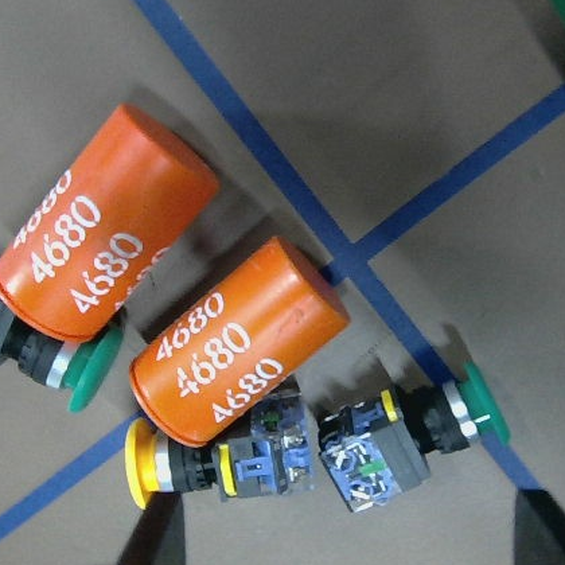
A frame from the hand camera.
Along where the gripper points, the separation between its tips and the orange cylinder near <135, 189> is 6.0 cm.
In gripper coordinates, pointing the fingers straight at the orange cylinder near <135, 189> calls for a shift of 7.0 cm left and 8.4 cm up.
